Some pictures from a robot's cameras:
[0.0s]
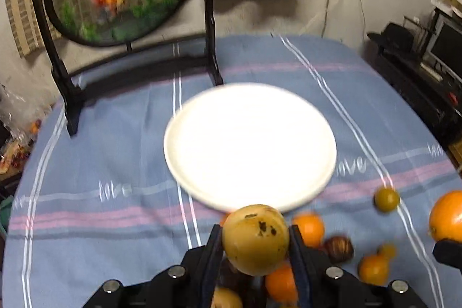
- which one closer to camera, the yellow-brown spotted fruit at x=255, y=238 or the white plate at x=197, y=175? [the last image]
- the yellow-brown spotted fruit
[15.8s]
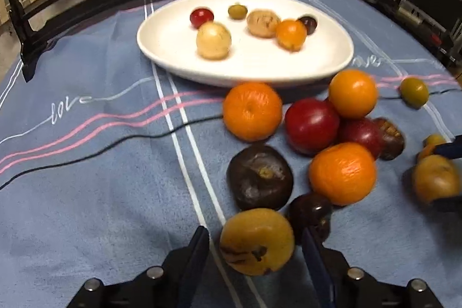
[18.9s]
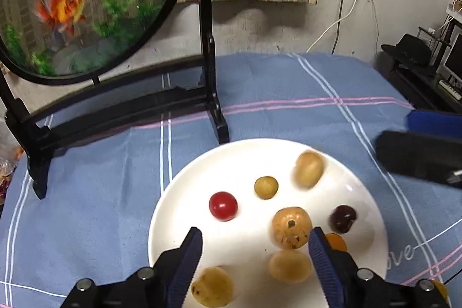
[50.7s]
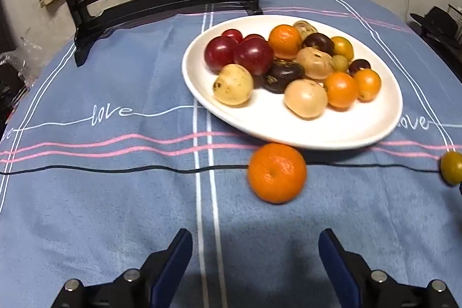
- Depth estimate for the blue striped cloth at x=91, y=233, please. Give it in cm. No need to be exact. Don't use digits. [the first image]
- twenty-four centimetres
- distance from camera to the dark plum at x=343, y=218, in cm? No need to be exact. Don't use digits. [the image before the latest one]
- twenty-three centimetres
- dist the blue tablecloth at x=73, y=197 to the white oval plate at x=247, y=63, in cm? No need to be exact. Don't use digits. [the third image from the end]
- twenty-one centimetres
